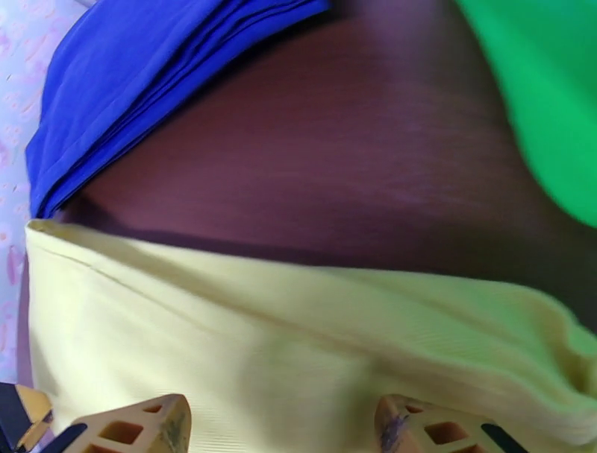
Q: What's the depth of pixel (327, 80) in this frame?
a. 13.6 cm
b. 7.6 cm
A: a
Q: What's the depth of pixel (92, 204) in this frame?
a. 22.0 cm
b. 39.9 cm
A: a
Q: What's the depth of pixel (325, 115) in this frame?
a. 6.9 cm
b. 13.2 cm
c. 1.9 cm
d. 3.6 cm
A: b
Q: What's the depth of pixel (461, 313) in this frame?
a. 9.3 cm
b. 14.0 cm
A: a
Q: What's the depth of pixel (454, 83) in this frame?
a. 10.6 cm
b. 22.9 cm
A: a
